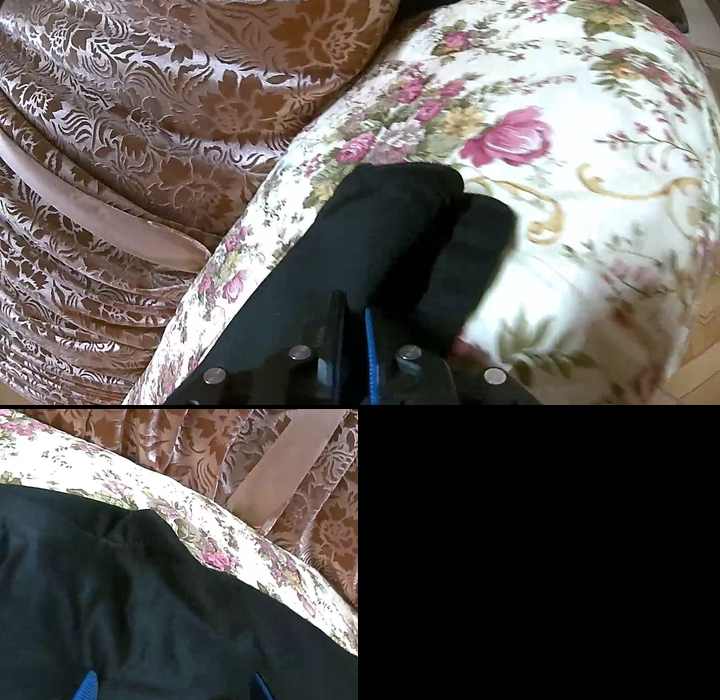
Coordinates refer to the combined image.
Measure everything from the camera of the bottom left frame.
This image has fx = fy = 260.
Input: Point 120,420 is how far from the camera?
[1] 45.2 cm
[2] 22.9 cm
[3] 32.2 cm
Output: 1
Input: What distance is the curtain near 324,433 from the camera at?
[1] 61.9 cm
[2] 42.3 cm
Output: 2
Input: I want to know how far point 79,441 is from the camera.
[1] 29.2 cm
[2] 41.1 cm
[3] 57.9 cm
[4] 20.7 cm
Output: 2
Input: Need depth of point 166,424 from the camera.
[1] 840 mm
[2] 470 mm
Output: 2
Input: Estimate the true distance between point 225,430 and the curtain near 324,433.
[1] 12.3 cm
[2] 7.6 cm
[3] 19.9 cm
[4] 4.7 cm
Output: 3
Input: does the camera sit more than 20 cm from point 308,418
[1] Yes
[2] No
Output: 1
